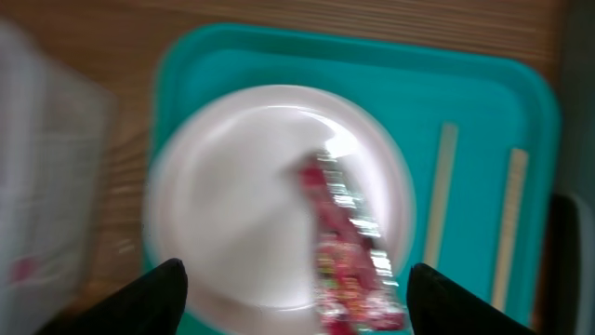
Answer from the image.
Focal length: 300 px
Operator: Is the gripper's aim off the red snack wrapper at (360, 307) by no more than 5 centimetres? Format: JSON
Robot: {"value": false}
